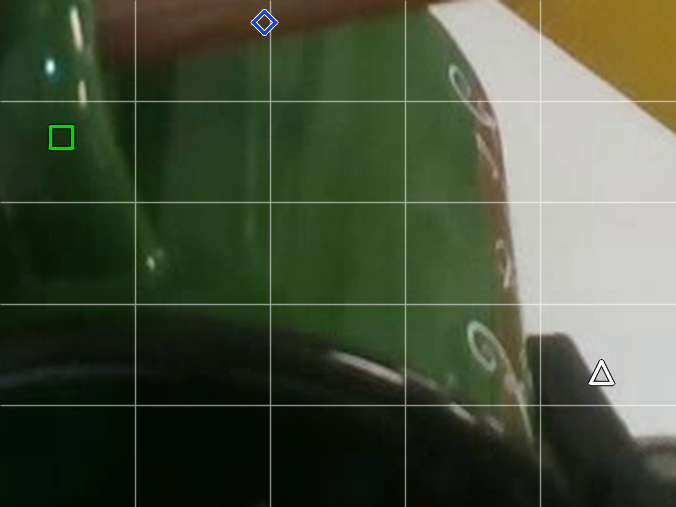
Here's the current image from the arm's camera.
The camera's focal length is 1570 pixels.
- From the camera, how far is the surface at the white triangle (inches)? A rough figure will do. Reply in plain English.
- I'd estimate 21 in.
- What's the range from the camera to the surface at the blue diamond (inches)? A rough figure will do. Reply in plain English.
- 6 in, roughly.
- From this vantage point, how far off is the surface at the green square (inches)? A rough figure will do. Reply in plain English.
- The surface at the green square sits about 5 in away.
